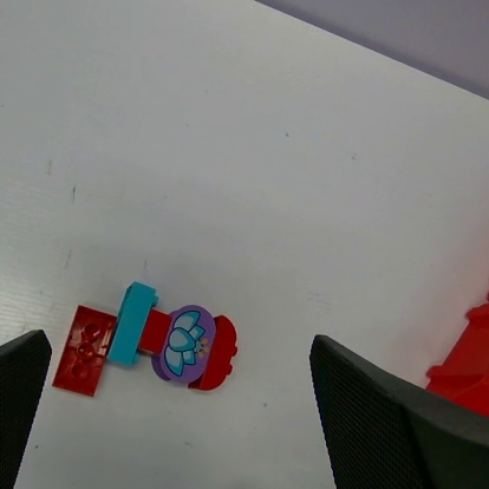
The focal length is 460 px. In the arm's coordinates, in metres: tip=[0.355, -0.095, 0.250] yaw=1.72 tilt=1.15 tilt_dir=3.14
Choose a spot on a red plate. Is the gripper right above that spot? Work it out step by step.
Red plate: at (87, 347)
Spot straight below the gripper: (95, 373)
Error right in the image ≈ -0.007 m
Error up in the image ≈ 0.019 m
Image right, in the arm's axes = (cos(yaw), sin(yaw)) = (cos(1.72), sin(1.72)) = (-0.149, 0.989)
Image up, in the arm's axes = (-sin(yaw), cos(yaw)) = (-0.989, -0.149)
Move = error right * image right + error up * image up = -0.007 * (-0.149, 0.989) + 0.019 * (-0.989, -0.149) = (-0.018, -0.010) m
Target = tip + move = (0.355, -0.095) + (-0.018, -0.010) = (0.337, -0.105) m
Distance to move = sqrt((-0.018)^2 + (-0.010)^2) = 0.021 m
Lined up (within 0.02 m)? 0.021 >= 0.02, so no
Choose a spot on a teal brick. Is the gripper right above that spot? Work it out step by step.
Teal brick: at (135, 325)
Spot straight below the gripper: (95, 373)
Error right in the image ≈ 0.026 m
Error up in the image ≈ 0.037 m
Image right, in the arm's axes = (cos(yaw), sin(yaw)) = (cos(1.72), sin(1.72)) = (-0.149, 0.989)
Image up, in the arm's axes = (-sin(yaw), cos(yaw)) = (-0.989, -0.149)
Move = error right * image right + error up * image up = 0.026 * (-0.149, 0.989) + 0.037 * (-0.989, -0.149) = (-0.040, 0.020) m
Target = tip + move = (0.355, -0.095) + (-0.040, 0.020) = (0.315, -0.075) m
Distance to move = sqrt((-0.040)^2 + 0.020^2) = 0.045 m
Lined up (within 0.02 m)? 0.045 >= 0.02, so no
